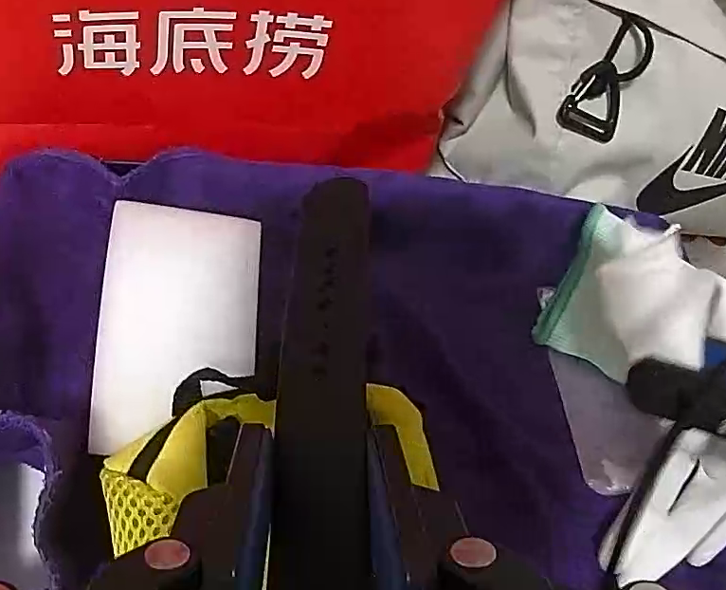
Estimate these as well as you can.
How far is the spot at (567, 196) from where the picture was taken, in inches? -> 11.3 inches
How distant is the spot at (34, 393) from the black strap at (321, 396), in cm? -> 11.2 centimetres
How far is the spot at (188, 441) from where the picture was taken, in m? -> 0.145 metres
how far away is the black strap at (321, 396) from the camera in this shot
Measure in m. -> 0.125 metres
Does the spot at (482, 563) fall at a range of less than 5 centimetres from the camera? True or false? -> False
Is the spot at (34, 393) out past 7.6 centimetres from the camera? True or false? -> True
